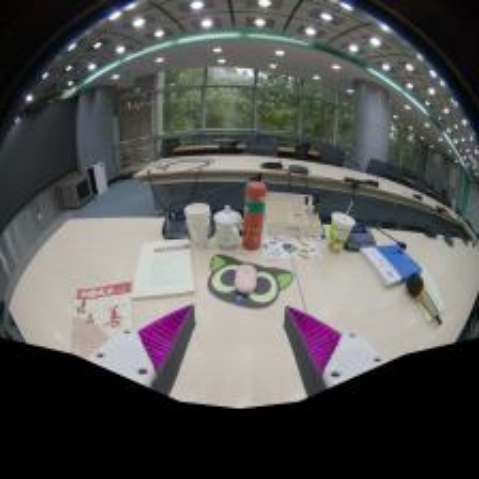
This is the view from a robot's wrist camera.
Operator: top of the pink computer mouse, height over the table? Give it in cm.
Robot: roughly 3.4 cm
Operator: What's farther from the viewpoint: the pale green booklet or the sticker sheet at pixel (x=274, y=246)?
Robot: the sticker sheet
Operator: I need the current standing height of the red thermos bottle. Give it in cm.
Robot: roughly 21.7 cm
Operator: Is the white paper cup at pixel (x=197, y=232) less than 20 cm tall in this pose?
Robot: yes
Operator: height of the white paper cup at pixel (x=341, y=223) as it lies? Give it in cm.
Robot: roughly 13.4 cm
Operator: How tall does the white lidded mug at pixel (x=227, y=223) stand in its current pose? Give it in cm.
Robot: roughly 12.4 cm
